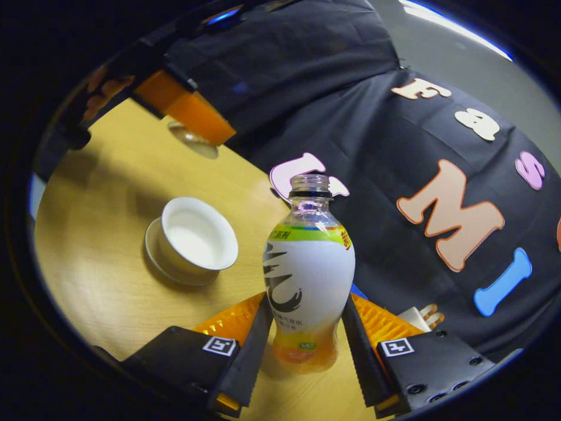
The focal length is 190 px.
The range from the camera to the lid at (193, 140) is 17.7 cm.
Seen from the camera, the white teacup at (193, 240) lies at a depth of 20.1 cm.
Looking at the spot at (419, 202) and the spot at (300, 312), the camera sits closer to the spot at (300, 312).
